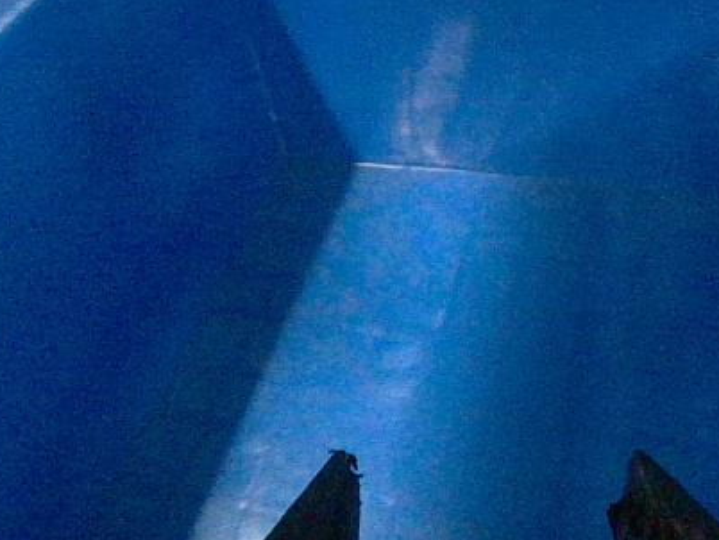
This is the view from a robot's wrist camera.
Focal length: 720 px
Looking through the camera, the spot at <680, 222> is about 0.362 metres away.
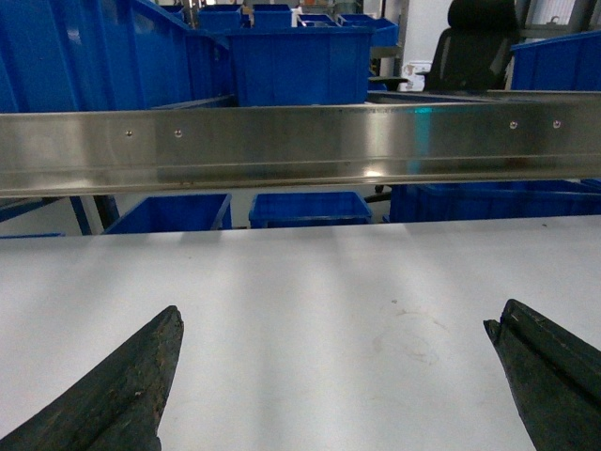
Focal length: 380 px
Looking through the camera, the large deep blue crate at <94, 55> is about 0.430 metres away.
